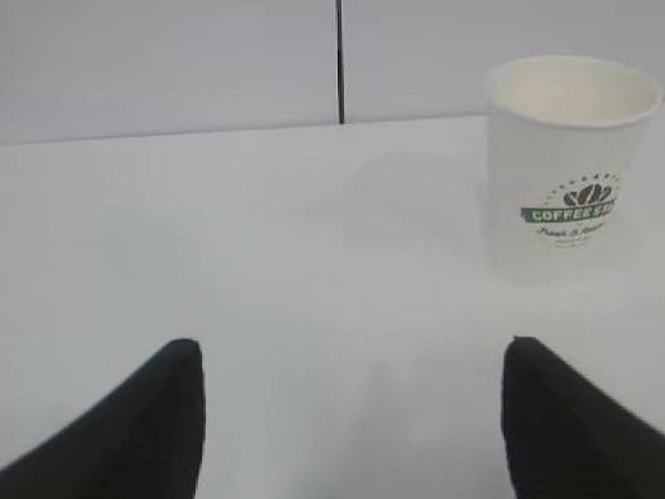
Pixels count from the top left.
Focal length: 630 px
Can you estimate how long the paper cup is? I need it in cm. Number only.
10.7
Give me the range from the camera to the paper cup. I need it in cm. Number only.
30.9
